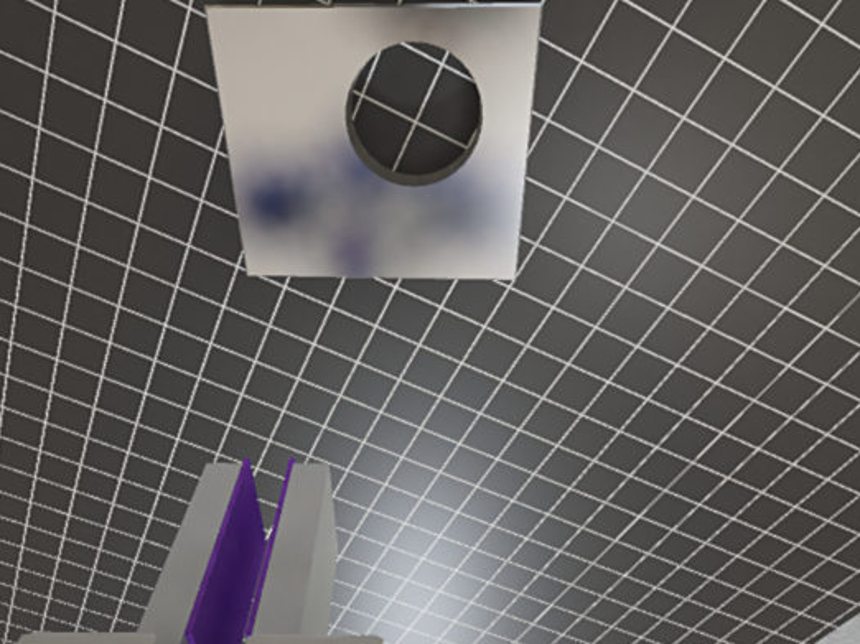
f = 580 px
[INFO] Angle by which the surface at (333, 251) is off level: 0°
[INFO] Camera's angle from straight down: 29°
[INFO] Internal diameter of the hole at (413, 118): 0.029 m
